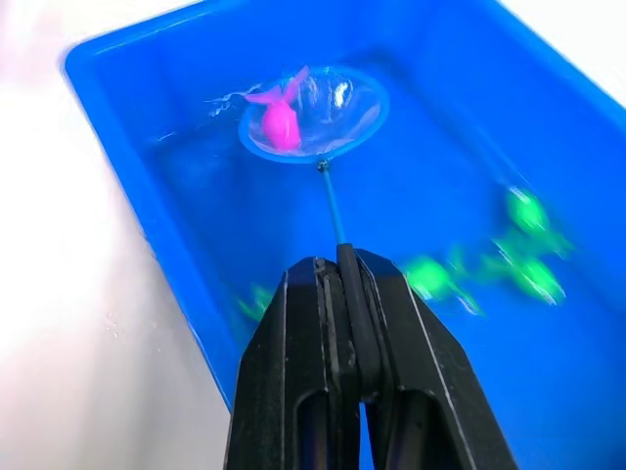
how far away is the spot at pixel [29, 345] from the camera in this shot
about 18.0 cm
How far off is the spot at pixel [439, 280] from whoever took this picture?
about 18.0 cm
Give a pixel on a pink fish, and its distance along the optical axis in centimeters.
[281, 118], 17.7 cm
